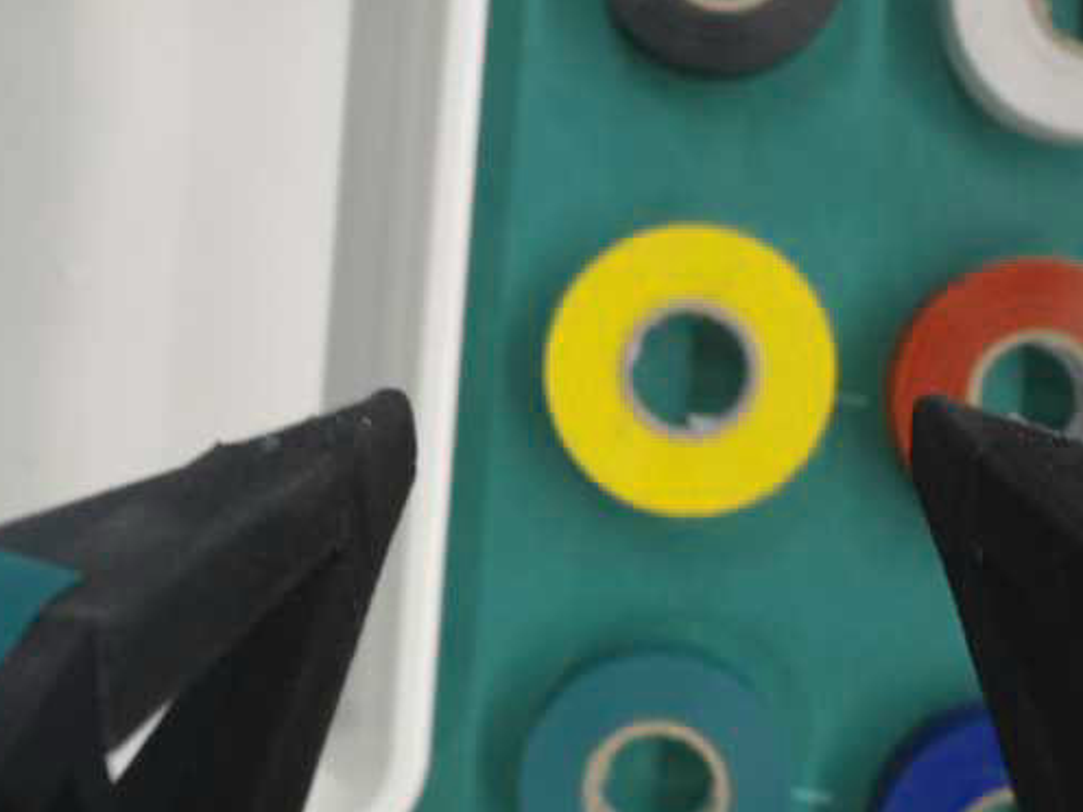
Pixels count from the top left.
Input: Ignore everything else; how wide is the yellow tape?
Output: 75 mm
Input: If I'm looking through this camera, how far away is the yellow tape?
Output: 360 mm
